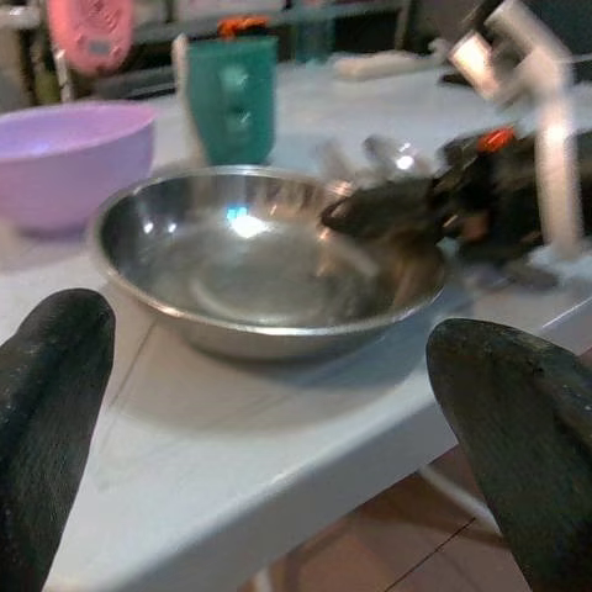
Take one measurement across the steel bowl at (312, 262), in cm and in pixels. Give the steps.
Real size ~ 14.6 cm
Edges: (98, 262), (444, 262)
Apparent size = 444 - 98 = 346 px
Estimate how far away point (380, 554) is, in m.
0.850
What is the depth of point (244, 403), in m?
0.193
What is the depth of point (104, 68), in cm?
71.1
